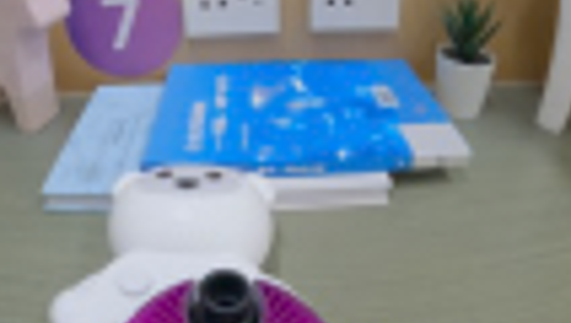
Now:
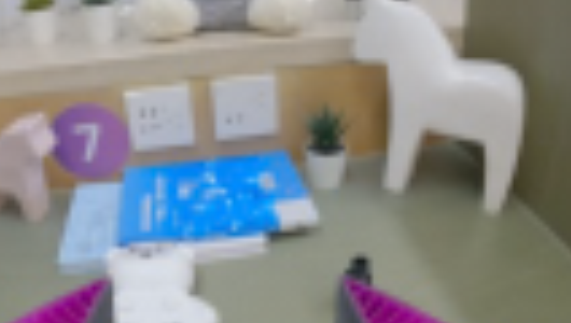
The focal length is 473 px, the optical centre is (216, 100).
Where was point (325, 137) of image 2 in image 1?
[468, 40]
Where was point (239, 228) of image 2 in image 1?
[348, 158]
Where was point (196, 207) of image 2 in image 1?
[277, 122]
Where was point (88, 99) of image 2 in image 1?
out of view
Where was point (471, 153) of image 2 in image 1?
out of view
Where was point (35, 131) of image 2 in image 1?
out of view
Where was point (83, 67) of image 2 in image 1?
out of view
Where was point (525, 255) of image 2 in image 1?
out of view
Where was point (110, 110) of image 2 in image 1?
out of view
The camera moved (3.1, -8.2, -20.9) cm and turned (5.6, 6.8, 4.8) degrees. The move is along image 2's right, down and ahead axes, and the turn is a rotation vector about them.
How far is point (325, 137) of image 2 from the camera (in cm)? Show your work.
Match in image 1: (468, 40)
Lens distortion: too large to triangulate
Depth ≈ 62.1 cm
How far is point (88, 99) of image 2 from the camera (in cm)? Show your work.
Match in image 1: out of view, so can't triangulate
Depth ≈ 62.6 cm
